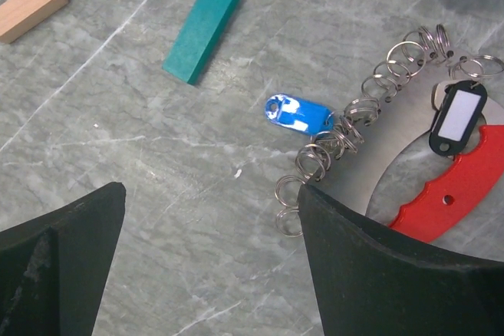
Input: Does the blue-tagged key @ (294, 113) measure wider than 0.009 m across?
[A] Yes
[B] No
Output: [A]
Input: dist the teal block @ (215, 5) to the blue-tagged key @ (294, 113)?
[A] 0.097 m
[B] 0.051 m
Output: [A]
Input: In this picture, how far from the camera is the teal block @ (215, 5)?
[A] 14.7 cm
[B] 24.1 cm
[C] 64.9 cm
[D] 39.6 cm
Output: [B]
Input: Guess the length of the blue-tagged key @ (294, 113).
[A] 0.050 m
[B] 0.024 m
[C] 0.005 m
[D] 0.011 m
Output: [A]
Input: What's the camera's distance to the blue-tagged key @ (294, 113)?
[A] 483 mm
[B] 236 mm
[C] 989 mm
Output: [B]
